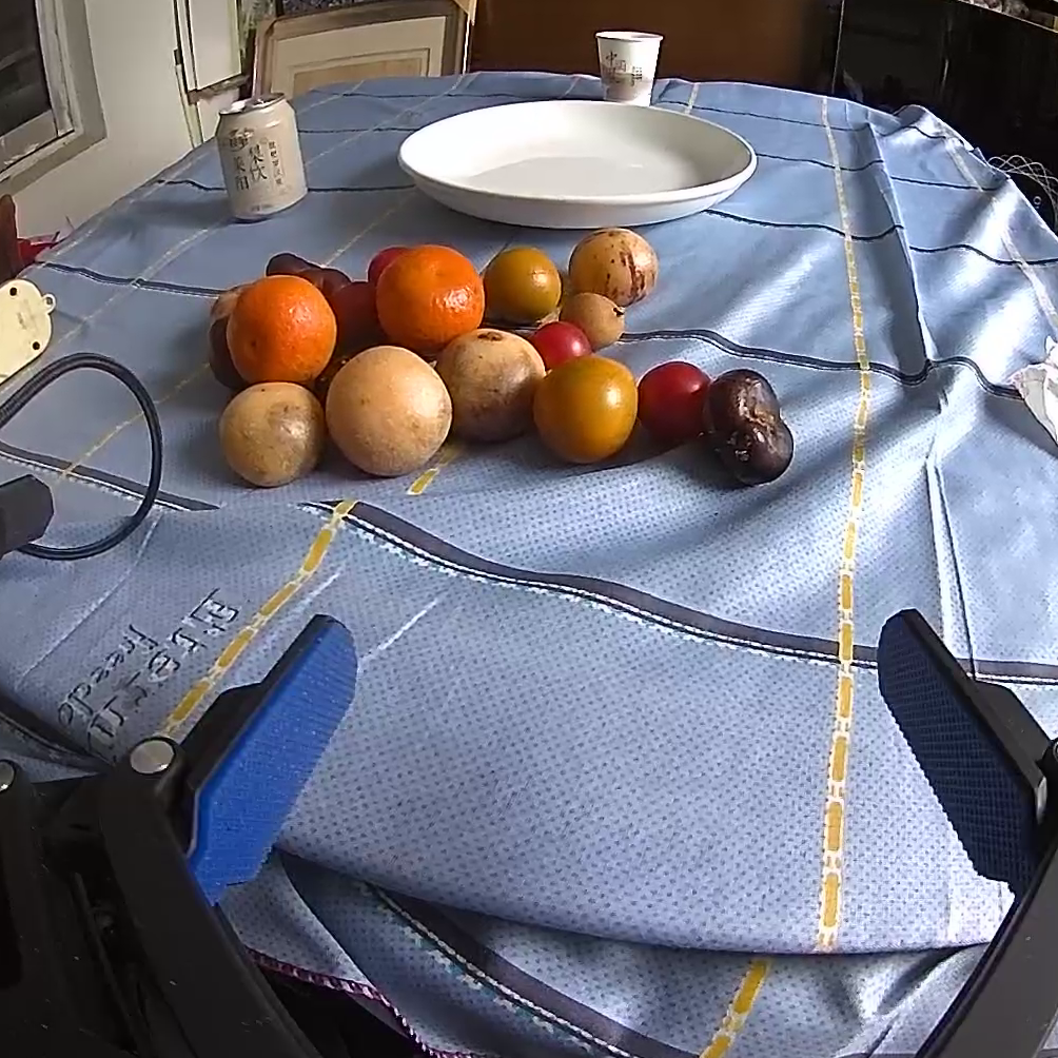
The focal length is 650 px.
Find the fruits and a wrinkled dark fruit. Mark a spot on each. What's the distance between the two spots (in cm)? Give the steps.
Fruits: pixel (449, 351), depth: about 23.7 cm
Wrinkled dark fruit: pixel (749, 427), depth: about 21.7 cm
Offset in the image plane: about 11.1 cm
Depth offset = 23.7 - 21.7 = 2.0 cm
Straight-line distance = sqrt(offset in the image plane^2 + depth offset^2) = sqrt(11.1^2 + 2.0^2) = 11.3 cm
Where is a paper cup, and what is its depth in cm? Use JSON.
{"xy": [628, 66], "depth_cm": 62.3}
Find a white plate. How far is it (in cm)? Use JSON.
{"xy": [578, 161], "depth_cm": 49.4}
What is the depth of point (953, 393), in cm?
26.3
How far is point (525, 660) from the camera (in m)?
0.162
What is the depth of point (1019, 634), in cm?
18.1
